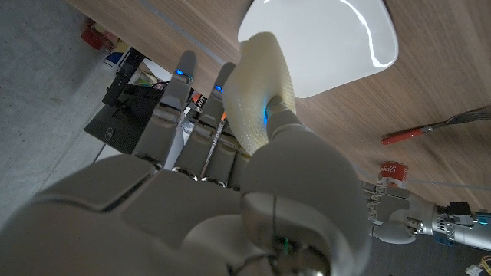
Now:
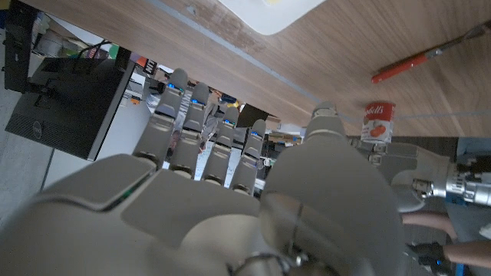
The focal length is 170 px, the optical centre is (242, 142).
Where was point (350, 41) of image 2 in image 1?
[361, 111]
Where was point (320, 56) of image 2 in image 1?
[339, 117]
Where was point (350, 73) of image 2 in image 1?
[364, 133]
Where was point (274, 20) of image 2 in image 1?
[306, 90]
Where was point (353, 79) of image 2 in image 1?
[367, 138]
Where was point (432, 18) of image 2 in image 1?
[419, 105]
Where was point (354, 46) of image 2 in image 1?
[365, 114]
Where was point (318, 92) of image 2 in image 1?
[338, 144]
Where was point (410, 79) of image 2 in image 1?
[415, 146]
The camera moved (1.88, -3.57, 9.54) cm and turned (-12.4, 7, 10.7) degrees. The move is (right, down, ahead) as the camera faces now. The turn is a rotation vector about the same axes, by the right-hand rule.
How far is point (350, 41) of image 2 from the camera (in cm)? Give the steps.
Same point in image 1: (361, 111)
Lens distortion: small, but non-square pixels can throw off triangulation
Depth by eye ~ 25.7 cm
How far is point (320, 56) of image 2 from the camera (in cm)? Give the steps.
Same point in image 1: (339, 117)
Lens distortion: small, but non-square pixels can throw off triangulation
Depth by eye ~ 30.1 cm
